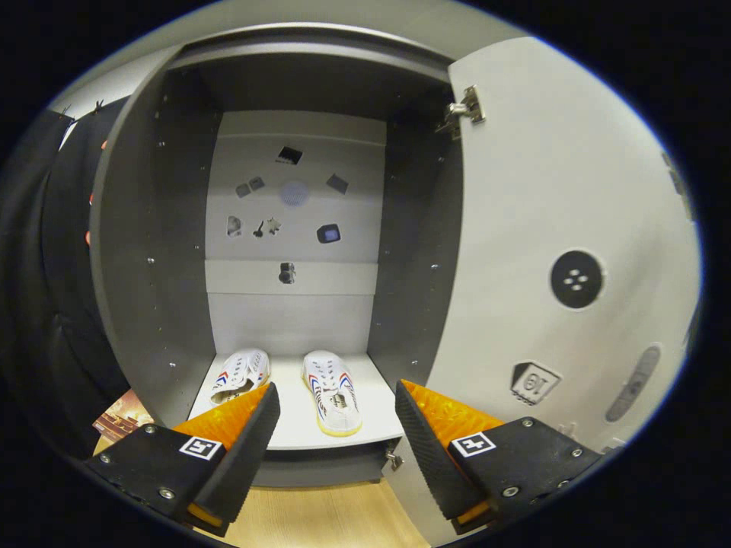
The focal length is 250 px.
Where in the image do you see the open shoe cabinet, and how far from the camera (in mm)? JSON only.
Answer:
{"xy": [295, 228], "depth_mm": 477}

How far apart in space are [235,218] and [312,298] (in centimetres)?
24.8

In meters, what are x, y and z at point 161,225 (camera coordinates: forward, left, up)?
(0.241, 0.263, 0.078)

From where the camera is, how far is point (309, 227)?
1.593 feet

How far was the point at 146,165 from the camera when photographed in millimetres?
173

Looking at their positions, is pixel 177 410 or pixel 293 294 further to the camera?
pixel 293 294

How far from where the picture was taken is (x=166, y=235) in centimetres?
25.7

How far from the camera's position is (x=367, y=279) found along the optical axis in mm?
537

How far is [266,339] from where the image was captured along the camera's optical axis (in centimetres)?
50.0

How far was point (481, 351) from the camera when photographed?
0.715 feet

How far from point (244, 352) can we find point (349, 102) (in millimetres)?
608

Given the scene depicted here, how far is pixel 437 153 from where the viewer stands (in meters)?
0.300

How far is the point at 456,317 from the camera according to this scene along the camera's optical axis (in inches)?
10.50

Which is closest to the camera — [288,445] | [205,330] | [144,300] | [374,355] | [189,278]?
[144,300]

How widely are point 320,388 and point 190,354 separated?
0.233 meters

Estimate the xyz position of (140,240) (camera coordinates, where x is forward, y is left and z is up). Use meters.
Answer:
(0.191, 0.247, 0.047)

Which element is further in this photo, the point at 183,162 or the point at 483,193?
the point at 183,162

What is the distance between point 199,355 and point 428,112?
616mm

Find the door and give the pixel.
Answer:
(553, 228)
